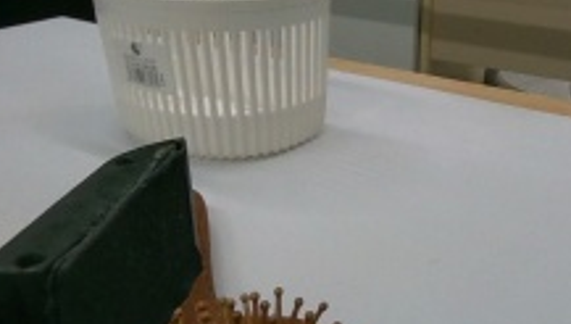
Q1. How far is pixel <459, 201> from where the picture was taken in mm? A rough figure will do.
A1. Approximately 306 mm.

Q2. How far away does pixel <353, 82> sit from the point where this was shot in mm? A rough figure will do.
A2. Approximately 496 mm.

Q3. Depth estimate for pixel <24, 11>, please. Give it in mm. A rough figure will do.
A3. Approximately 1582 mm.

